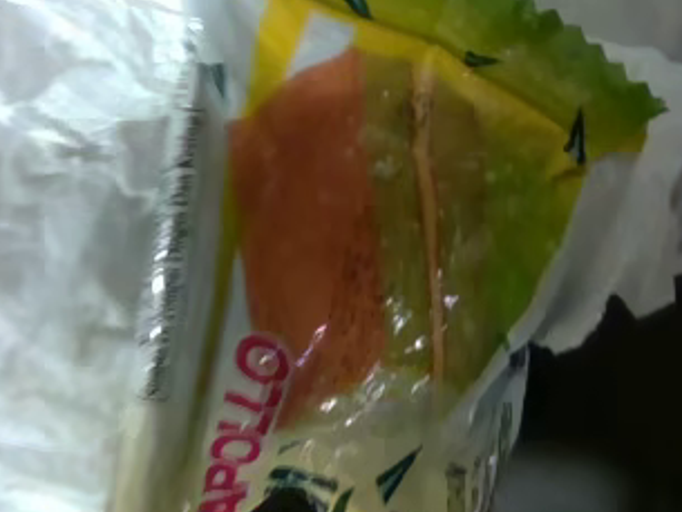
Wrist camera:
Query: is the surface at [159, 36] closer than 40 millimetres to the camera
Result: No.
Query: Is the camera more than 200 millimetres away from the surface at [437, 294]?
Result: No.
Query: So how far away from us is the surface at [631, 106] in this picture? Roughly is fine. Don't use digits.
Result: Eighty-four millimetres.
Query: How far off is the surface at [676, 361] from whoever took this picture? Roughly is fine. Don't use digits.
Result: One hundred three millimetres.
Query: Estimate how far from the lens the surface at [224, 457] is. Roughly is fine. Don't use digits.
Result: Ninety-three millimetres.
Query: How far away does the surface at [287, 416] sit from the point where this was shot? Roughly is fine. Don't use digits.
Result: Ninety-two millimetres.
Query: What's the depth of the surface at [244, 204] in this frame? Roughly is fine. Don't use digits.
Result: Eighty-nine millimetres.
